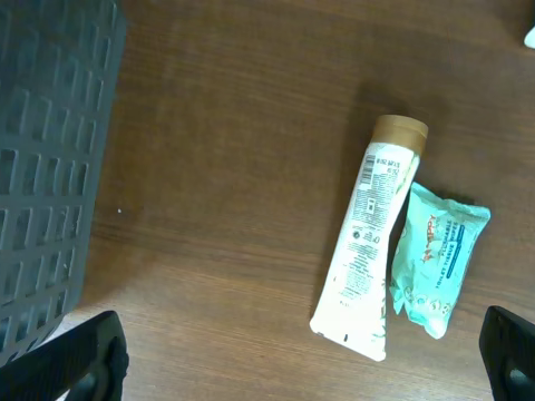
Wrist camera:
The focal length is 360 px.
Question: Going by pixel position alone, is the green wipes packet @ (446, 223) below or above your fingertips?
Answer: In the picture, the green wipes packet @ (446, 223) is above the fingertips.

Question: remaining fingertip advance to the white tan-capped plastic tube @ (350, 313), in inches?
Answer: Around 6.9 inches forward.

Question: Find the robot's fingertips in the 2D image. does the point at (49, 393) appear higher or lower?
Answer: The point at (49, 393) is lower in the 2D image.

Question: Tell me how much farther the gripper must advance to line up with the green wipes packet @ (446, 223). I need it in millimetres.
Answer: It's 208 millimetres.

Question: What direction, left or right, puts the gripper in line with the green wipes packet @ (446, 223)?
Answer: Right, judging by the image.

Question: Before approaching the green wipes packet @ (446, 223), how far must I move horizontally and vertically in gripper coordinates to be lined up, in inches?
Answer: Aligning the claw with the green wipes packet @ (446, 223) in the tool frame takes 4.9 inches right and 3.4 inches down.

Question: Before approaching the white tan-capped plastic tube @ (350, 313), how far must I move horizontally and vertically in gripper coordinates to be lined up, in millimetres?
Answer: Move the gripper 41 millimetres right and 161 millimetres down.

